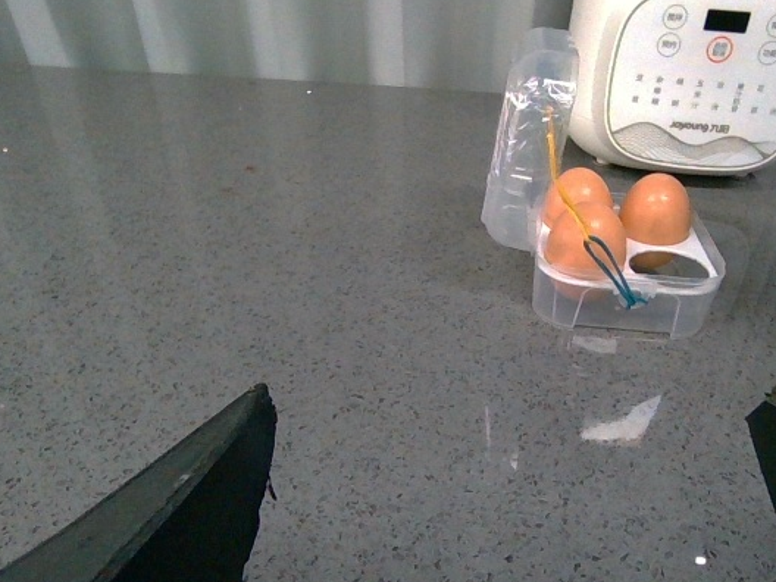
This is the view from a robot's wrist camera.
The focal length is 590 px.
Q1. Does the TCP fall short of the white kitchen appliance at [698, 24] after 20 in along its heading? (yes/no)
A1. No.

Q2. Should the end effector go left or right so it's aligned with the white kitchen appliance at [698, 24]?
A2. right

